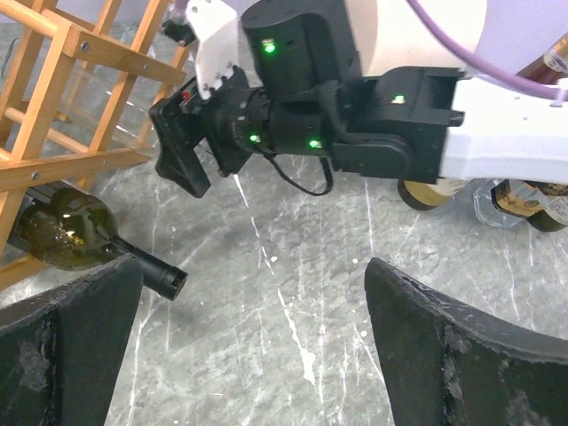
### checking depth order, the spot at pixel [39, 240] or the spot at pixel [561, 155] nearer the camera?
The nearer to the camera, of the spot at pixel [39, 240] and the spot at pixel [561, 155], is the spot at pixel [561, 155].

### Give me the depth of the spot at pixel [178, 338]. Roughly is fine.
The spot at pixel [178, 338] sits 0.41 meters from the camera.

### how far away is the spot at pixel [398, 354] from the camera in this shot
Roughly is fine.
The photo places the spot at pixel [398, 354] at a depth of 0.11 meters.

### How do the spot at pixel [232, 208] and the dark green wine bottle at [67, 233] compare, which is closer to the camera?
Between the spot at pixel [232, 208] and the dark green wine bottle at [67, 233], the lens is nearest to the dark green wine bottle at [67, 233].

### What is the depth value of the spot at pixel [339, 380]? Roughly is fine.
The distance between the lens and the spot at pixel [339, 380] is 0.43 meters.

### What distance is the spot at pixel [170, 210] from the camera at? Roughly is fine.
The spot at pixel [170, 210] has a depth from the camera of 0.47 meters.

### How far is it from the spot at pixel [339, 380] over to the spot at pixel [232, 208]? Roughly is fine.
Straight-line distance, the spot at pixel [339, 380] to the spot at pixel [232, 208]: 0.24 meters.

